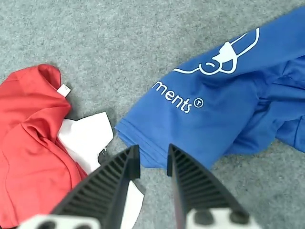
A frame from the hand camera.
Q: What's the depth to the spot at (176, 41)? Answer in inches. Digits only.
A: 12.4
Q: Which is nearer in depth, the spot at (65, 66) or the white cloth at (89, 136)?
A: white cloth at (89, 136)
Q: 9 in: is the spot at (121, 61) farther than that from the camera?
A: yes
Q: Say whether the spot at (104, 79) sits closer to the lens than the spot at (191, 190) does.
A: no
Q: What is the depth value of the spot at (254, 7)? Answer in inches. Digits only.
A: 12.1
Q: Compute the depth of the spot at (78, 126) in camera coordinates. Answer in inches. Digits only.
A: 11.2
